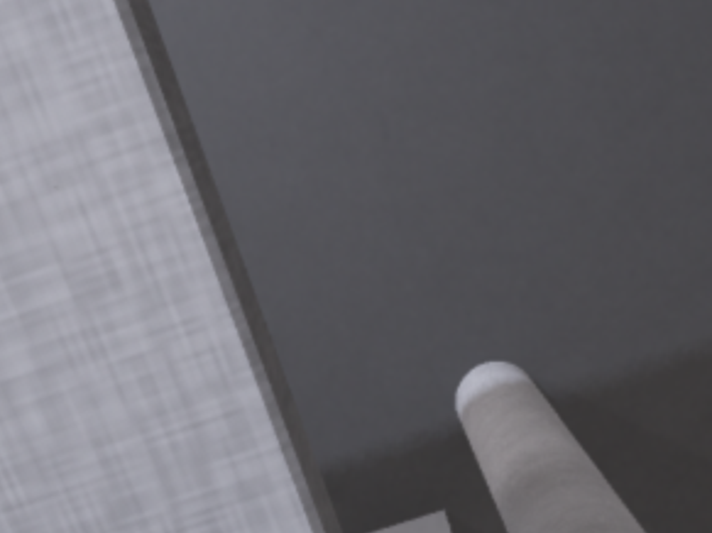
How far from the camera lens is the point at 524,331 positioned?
110.7 cm

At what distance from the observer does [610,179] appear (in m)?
1.08

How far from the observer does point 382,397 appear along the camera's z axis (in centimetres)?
111.4

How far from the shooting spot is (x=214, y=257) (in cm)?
18.2

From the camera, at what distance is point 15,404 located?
0.18 meters

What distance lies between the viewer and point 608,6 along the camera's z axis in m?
1.06

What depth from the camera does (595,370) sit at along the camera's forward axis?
111.6 cm

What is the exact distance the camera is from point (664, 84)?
42.17 inches

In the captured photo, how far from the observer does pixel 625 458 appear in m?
1.13
